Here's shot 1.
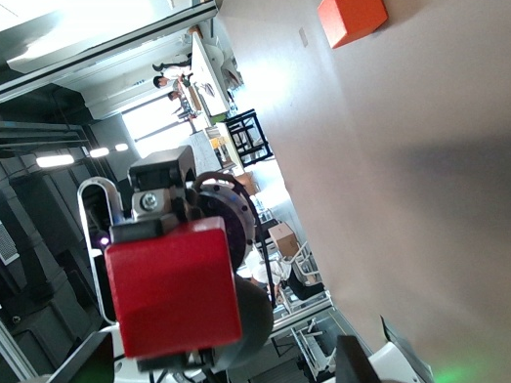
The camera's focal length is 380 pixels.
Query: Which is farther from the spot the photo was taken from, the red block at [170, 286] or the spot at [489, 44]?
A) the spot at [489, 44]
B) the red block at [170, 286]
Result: A
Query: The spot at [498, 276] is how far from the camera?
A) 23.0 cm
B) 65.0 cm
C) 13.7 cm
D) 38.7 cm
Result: D
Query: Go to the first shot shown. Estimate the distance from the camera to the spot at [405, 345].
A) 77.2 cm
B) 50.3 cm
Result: A
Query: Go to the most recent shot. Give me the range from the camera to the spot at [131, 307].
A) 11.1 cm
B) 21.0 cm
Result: B
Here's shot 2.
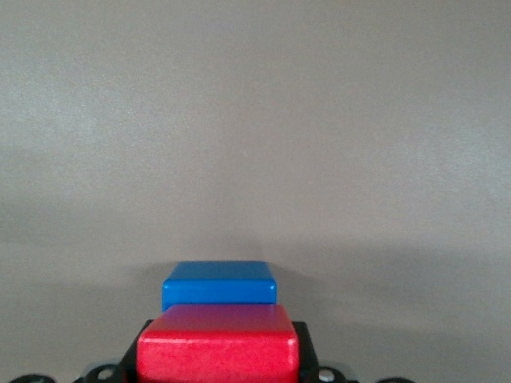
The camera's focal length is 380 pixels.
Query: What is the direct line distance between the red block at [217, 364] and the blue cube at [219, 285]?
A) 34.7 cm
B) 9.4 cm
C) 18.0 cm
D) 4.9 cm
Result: D
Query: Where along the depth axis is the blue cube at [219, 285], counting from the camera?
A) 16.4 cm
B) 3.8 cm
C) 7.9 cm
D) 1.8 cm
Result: A
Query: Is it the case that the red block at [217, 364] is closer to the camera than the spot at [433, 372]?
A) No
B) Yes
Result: B
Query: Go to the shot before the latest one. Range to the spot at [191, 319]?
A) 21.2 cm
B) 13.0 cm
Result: A
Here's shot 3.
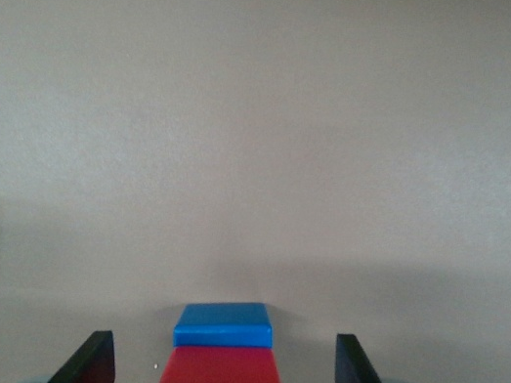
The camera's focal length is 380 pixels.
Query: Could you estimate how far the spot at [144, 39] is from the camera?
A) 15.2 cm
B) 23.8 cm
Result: B
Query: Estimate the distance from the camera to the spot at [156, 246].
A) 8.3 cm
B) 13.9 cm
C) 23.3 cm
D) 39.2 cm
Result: C
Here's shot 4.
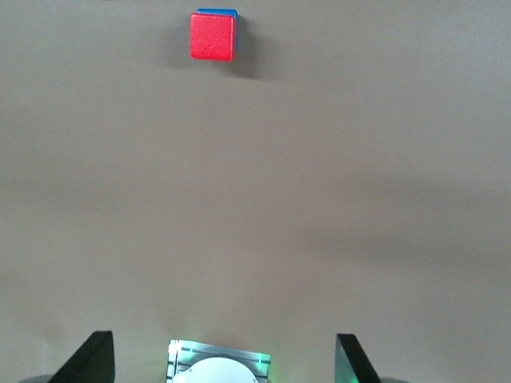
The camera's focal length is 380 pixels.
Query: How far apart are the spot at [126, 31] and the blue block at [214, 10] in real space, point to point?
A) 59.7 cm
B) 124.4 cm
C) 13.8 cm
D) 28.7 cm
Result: C
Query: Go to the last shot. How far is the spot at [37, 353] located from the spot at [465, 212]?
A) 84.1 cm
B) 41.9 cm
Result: A
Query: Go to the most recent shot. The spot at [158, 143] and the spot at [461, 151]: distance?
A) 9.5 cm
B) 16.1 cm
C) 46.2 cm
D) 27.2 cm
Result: C
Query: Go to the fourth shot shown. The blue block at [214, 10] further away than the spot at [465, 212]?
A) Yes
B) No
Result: B
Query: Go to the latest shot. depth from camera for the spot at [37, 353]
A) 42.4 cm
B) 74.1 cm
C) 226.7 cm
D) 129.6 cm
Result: B
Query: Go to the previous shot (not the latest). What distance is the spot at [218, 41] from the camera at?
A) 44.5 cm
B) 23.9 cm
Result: B
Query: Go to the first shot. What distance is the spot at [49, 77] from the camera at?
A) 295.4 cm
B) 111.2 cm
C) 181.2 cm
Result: B
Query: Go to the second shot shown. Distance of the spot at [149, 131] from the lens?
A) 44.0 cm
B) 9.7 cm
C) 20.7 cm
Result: C
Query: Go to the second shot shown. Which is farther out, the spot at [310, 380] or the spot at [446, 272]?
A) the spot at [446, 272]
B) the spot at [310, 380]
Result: A
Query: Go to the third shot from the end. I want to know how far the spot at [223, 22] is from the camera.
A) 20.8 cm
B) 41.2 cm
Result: A
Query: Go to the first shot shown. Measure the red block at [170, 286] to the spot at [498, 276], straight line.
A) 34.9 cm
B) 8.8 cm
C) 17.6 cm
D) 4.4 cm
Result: A
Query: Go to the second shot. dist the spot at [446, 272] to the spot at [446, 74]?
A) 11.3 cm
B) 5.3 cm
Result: A
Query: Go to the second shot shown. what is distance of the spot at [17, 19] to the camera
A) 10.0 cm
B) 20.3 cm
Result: B
